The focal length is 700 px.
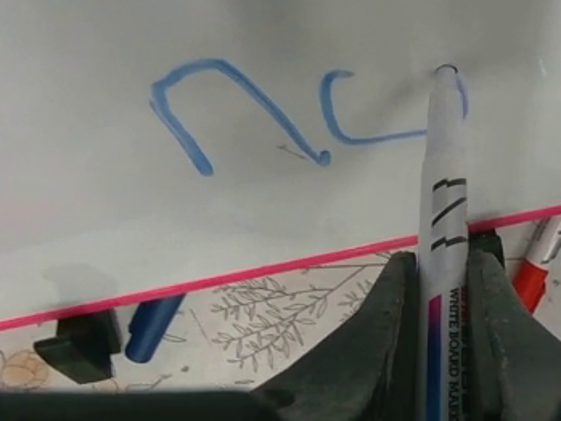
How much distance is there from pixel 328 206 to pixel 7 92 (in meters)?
0.097

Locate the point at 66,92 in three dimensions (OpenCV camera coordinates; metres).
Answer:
(-0.050, -0.029, 0.183)

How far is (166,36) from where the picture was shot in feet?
0.546

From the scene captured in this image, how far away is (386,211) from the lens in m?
0.235

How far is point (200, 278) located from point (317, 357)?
0.587 feet

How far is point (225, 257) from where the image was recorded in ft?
0.843

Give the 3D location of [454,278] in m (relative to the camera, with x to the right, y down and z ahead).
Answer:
(0.031, 0.012, 0.121)

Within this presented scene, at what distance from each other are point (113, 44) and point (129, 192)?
2.38 inches

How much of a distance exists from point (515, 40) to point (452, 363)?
99mm

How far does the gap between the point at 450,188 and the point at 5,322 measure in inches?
8.05

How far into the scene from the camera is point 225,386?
0.969 ft

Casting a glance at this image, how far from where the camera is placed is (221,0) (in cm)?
15.7

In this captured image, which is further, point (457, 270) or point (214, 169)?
point (214, 169)

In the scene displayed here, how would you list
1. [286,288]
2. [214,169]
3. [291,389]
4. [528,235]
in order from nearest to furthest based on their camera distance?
[291,389]
[214,169]
[528,235]
[286,288]

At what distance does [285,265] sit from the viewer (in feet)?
0.866

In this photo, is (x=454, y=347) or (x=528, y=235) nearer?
(x=454, y=347)

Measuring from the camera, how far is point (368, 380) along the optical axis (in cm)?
8.1

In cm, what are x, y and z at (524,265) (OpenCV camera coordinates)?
(9.3, 2.2, 25.4)

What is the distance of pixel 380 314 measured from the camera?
4.12 inches

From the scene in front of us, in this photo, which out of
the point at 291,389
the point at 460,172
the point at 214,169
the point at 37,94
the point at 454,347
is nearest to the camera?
the point at 291,389

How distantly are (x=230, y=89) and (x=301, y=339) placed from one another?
0.437ft

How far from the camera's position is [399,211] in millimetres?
235

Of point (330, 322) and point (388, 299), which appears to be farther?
point (330, 322)
